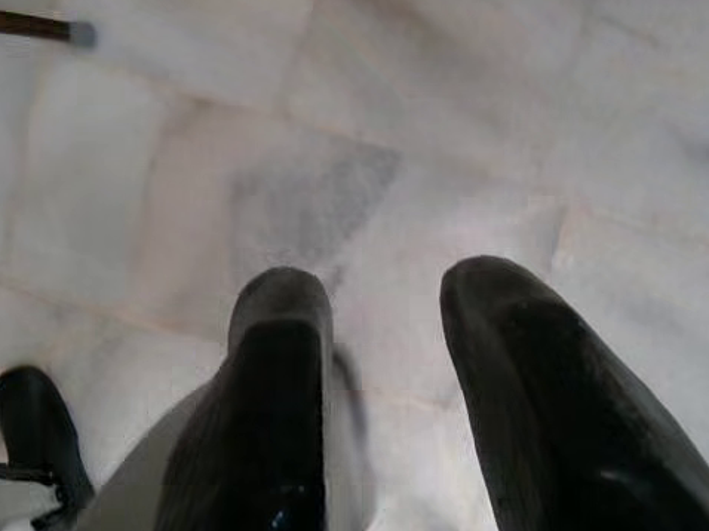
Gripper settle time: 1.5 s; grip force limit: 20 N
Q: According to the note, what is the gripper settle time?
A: 1.5 s
Q: Which one is closer to the lens, the surface at x=281, y=276 or the surface at x=576, y=110, in this image?
A: Looks like the surface at x=281, y=276.
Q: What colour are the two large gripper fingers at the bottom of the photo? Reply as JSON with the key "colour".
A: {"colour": "black"}
Q: Give me the depth of the pale tiled floor at pixel x=433, y=92.
A: The depth is 656 mm.
Q: What is the Euclidean distance between the surface at x=346, y=162 and the pale tiled floor at pixel x=433, y=92?
A: Around 121 mm, point to point.
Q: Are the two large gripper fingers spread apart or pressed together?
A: Spread apart
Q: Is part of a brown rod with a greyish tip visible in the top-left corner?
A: Yes, it is
